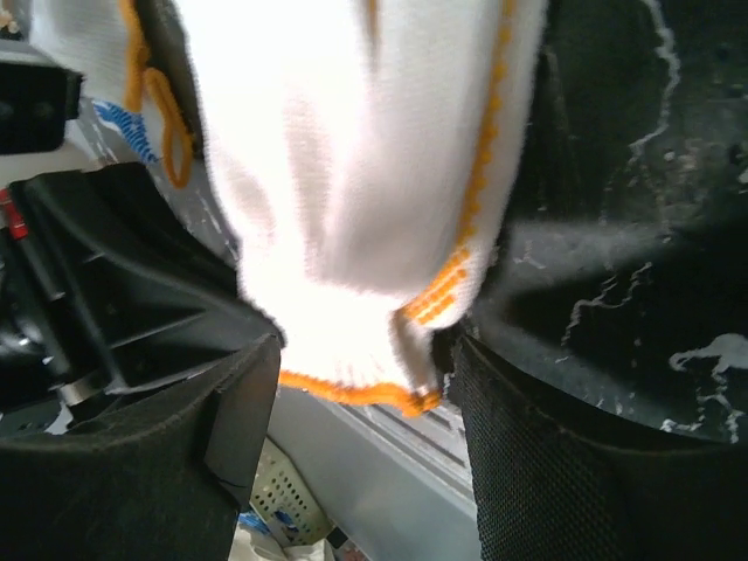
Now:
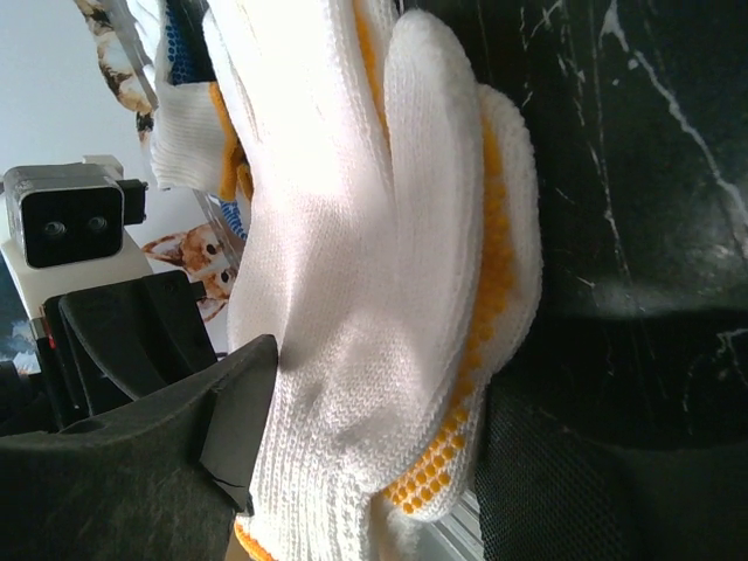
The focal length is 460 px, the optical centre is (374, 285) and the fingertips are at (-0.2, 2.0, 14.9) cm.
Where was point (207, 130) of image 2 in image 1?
[105, 24]
